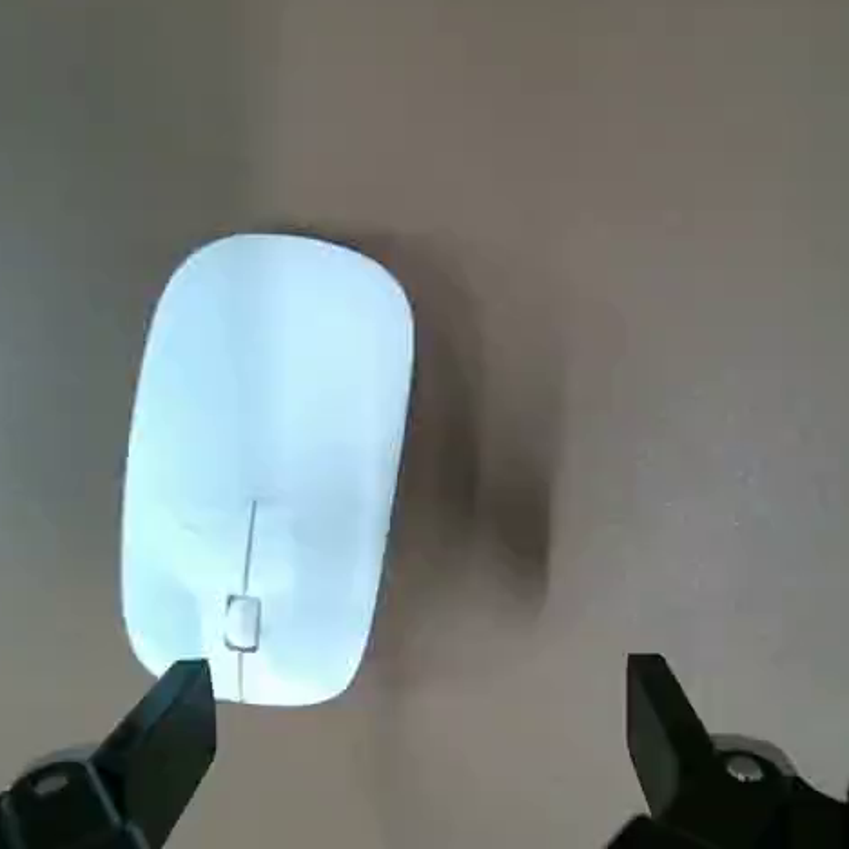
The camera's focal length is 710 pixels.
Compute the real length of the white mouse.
Maybe 10.5 cm.
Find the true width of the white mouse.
Probably around 5.8 cm.
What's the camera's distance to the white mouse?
15.1 cm, roughly.
